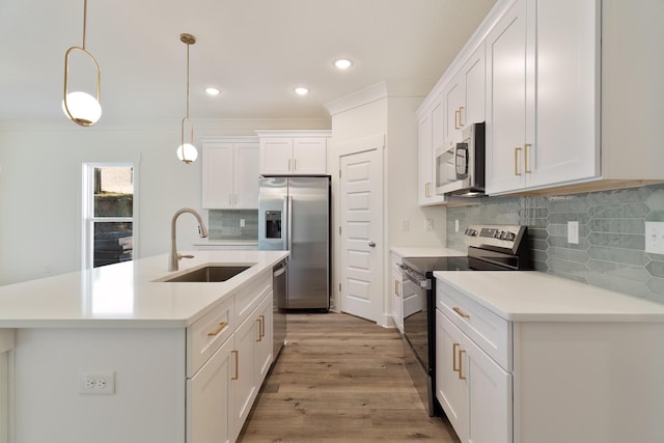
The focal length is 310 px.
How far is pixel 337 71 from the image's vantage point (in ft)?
10.5

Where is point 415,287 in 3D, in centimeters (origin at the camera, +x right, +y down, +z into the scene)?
(57, 45, 213)

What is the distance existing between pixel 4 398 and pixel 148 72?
320cm

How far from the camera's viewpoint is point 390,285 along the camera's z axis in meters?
3.43

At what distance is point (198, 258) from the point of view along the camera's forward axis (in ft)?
8.16

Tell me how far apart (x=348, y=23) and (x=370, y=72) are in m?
0.84

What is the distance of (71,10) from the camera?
2287mm

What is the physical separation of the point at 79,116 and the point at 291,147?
8.97 ft

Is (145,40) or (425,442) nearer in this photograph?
(425,442)

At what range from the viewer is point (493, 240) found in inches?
84.8

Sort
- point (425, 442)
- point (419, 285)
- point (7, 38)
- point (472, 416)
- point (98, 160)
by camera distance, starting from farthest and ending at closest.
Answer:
point (98, 160), point (7, 38), point (419, 285), point (425, 442), point (472, 416)

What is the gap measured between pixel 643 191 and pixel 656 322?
0.50m

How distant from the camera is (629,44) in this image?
1042mm

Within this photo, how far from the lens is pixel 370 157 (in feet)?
11.9

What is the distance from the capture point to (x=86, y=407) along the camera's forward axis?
103 cm

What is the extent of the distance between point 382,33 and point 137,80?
2713 mm

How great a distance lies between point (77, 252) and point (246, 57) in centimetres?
426

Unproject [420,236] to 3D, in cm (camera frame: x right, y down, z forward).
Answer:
(98, 16, 345)

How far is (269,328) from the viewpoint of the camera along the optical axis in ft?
7.48

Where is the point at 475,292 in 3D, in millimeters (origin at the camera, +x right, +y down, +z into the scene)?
(607, 298, 1318)

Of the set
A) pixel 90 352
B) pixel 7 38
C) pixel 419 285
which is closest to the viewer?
pixel 90 352

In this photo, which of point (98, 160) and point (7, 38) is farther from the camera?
point (98, 160)

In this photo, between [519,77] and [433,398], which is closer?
[519,77]
